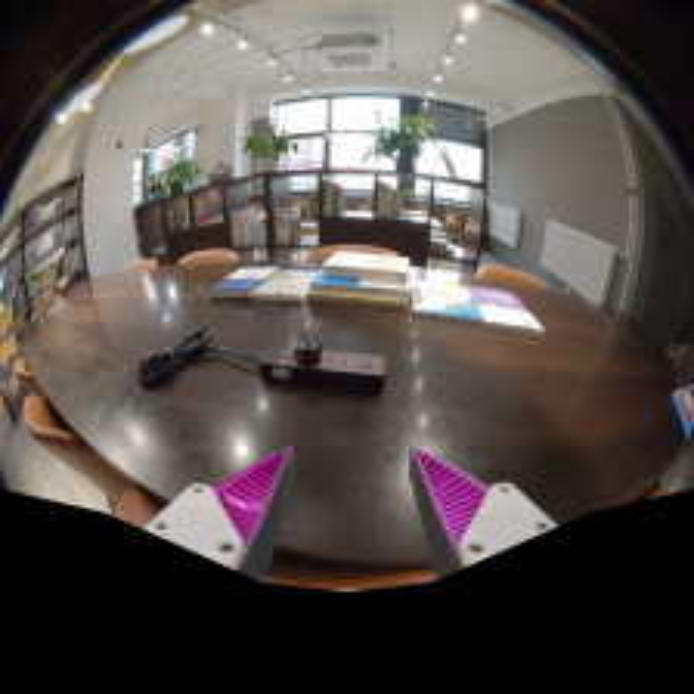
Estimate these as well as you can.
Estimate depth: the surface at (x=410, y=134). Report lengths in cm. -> 138.3cm.
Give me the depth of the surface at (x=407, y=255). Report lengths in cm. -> 177.1cm.
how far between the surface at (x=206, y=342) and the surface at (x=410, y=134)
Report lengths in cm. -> 182.6cm.
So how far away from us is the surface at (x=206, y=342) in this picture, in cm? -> 51.6cm.
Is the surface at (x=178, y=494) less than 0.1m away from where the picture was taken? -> No.
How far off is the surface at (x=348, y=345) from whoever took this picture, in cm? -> 55.2cm.
